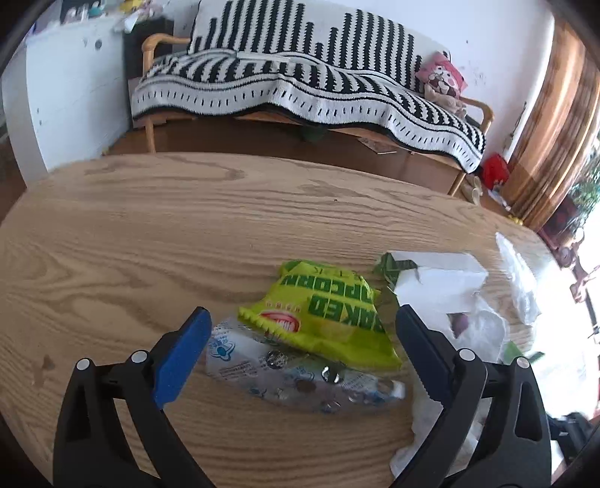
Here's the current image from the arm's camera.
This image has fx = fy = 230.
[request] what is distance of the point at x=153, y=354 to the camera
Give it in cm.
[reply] Approx. 6.4 cm.
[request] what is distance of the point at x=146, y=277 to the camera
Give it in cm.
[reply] Approx. 14.6 cm.
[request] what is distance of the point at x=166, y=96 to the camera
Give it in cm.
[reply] Approx. 64.3 cm.
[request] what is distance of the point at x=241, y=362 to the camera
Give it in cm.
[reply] Approx. 10.5 cm.
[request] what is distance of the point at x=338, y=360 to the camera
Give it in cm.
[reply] Approx. 9.3 cm.
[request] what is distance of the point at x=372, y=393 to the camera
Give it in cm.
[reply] Approx. 9.8 cm.
